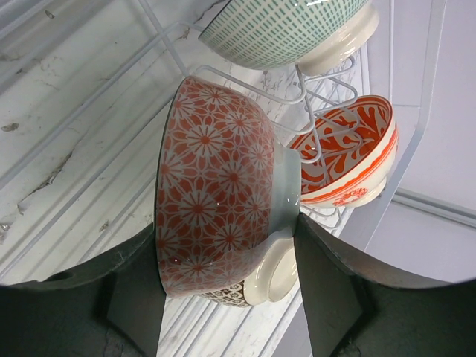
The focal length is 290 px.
1. Would a move to the left bring the gripper in line with the dish rack near (195, 310)? Answer yes or no.
yes
